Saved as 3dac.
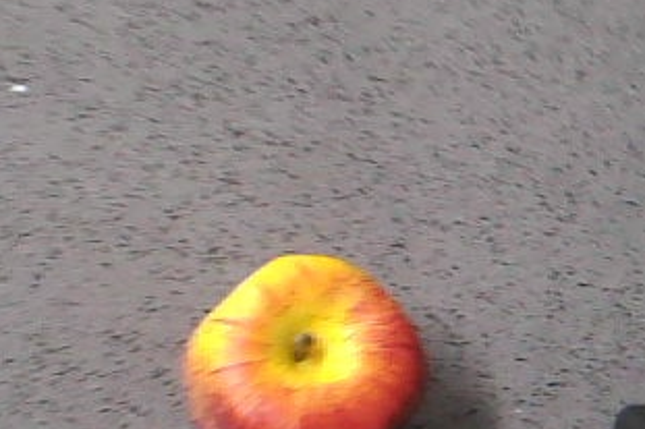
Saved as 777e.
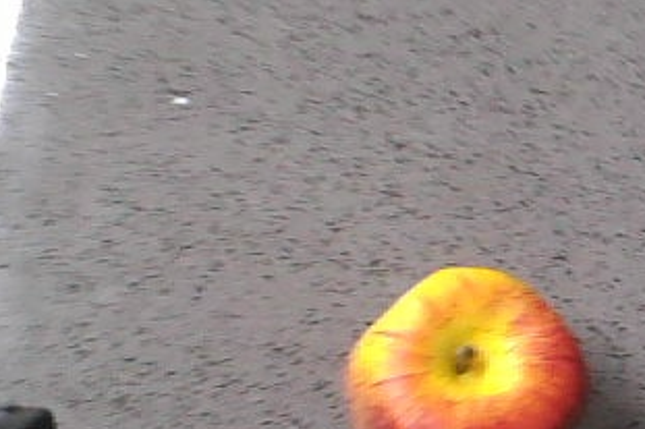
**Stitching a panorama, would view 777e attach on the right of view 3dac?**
No

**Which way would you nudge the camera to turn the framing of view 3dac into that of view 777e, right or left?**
Left

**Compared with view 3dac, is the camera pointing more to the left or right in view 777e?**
Left

